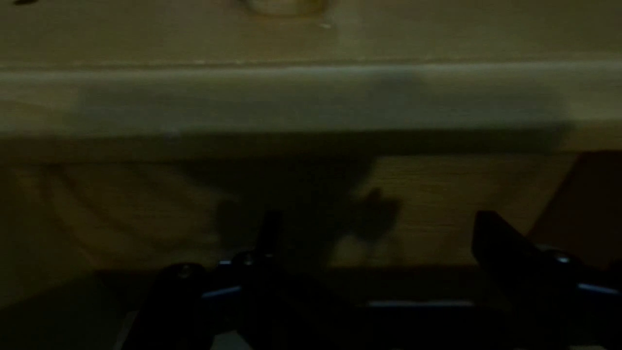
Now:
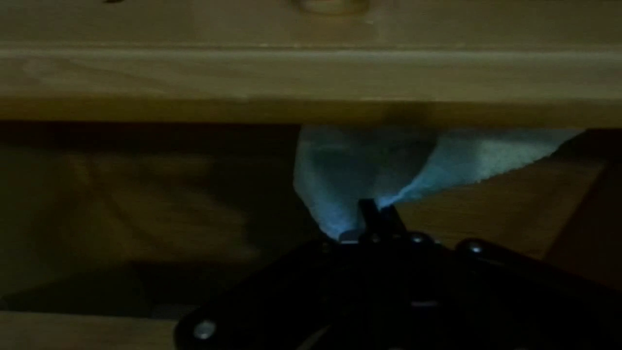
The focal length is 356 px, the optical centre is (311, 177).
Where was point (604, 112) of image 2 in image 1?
[592, 135]
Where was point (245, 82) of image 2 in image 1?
[177, 112]
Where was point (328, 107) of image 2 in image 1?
[278, 139]
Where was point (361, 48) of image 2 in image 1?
[316, 63]
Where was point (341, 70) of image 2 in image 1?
[293, 93]
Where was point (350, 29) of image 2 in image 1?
[304, 36]
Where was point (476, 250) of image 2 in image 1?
on the gripper
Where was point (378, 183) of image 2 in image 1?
moved
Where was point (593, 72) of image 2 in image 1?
[579, 87]
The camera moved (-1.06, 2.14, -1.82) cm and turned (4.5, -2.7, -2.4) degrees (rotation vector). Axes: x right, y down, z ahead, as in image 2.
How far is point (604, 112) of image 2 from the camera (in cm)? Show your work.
Same point in image 1: (592, 135)
Lens distortion: small
With the camera's turn undone = (592, 135) rotated by (-4.5, 2.7, 2.4) degrees = (620, 175)
Disparity in y = 175 - 112 = 63 px
Pixels from centre = 175 - 177 = -2 px
Depth = (focal length * move down - pixels from centre * move ahead) / disparity = (356 * 2.14 - (-2) * (-1.82)) / 63 = (761.84 - 3.64) / 63 = 758.2 / 63 = 12.0 cm
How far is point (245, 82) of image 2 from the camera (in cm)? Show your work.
Same point in image 1: (177, 112)
Lens distortion: small
With the camera's turn undone = (177, 112) rotated by (-4.5, 2.7, 2.4) degrees = (199, 136)
Disparity in y = 136 - 82 = 54 px
Pixels from centre = 136 - 177 = -41 px
Depth = (focal length * move down - pixels from centre * move ahead) / disparity = (356 * 2.14 - (-41) * (-1.82)) / 54 = (761.84 - 74.62) / 54 = 687.22 / 54 = 12.7 cm
